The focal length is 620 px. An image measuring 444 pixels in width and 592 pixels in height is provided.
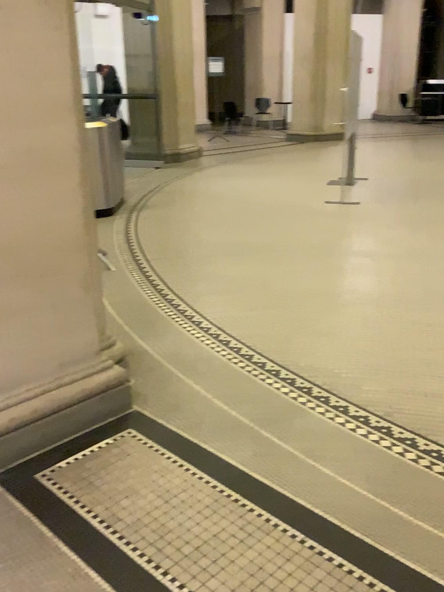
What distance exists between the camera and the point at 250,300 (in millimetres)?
4418

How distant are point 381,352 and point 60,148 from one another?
209 cm

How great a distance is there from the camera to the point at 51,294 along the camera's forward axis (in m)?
2.67

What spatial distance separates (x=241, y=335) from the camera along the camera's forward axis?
384 cm

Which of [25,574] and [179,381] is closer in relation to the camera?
[25,574]

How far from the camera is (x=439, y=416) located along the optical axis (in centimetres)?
288

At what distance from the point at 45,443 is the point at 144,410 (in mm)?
500

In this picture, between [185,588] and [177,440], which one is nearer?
[185,588]

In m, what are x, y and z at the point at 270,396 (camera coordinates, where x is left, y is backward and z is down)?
(-0.24, -3.12, 0.51)

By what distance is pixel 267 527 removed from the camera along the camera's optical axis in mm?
2207

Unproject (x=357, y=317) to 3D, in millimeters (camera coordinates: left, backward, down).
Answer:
(-896, -4057, 142)

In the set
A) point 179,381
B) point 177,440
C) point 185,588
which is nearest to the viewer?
point 185,588

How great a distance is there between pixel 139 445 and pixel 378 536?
109 cm

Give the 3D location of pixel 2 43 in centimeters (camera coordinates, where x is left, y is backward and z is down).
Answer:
(79, -228, -91)

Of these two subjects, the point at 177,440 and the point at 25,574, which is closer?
the point at 25,574

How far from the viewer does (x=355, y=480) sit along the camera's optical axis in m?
2.45

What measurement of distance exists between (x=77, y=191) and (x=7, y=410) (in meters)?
0.96

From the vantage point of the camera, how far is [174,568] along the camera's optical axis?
2.02 metres

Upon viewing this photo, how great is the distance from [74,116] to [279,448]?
5.36ft

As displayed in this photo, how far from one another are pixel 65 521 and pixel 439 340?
2409 millimetres

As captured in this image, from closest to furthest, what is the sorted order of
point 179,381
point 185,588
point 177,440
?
1. point 185,588
2. point 177,440
3. point 179,381

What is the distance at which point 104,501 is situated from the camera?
7.72 ft

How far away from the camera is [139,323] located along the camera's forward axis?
13.4 ft
